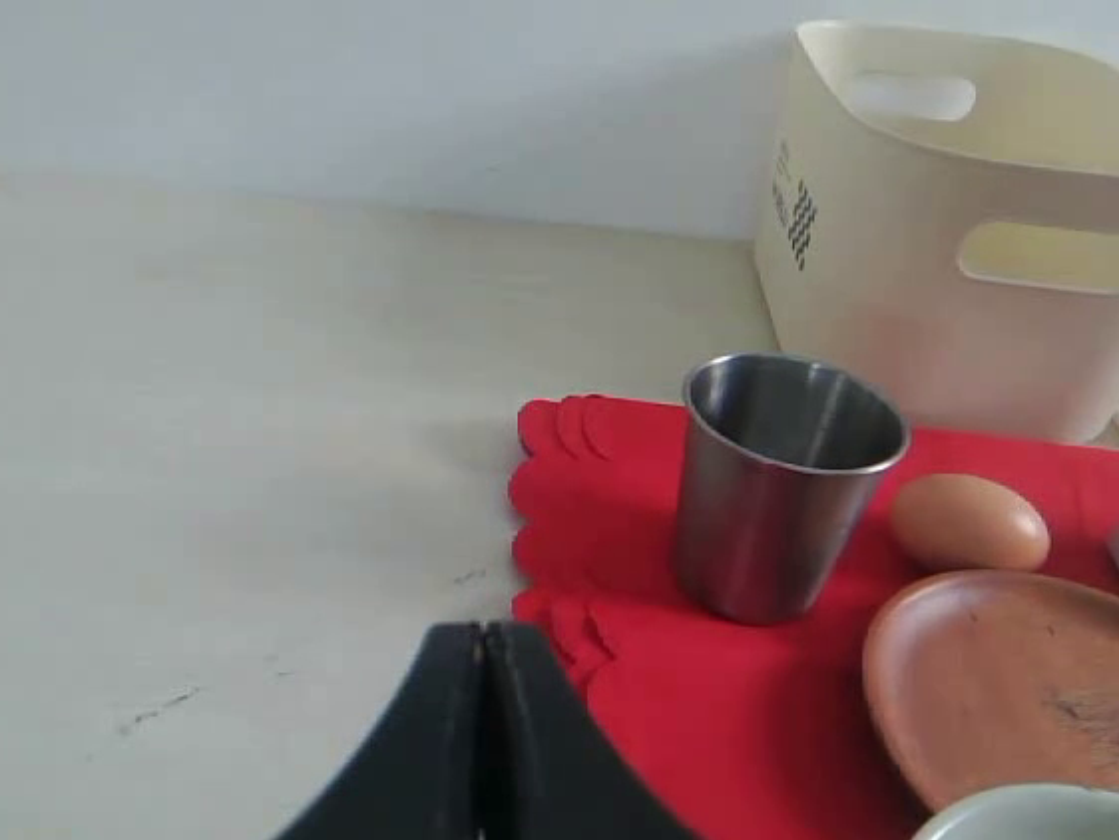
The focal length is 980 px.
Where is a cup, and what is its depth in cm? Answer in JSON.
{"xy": [777, 484], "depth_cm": 31.9}
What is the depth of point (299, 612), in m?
0.361
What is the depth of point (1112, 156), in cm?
53.2
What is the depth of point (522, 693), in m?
0.096
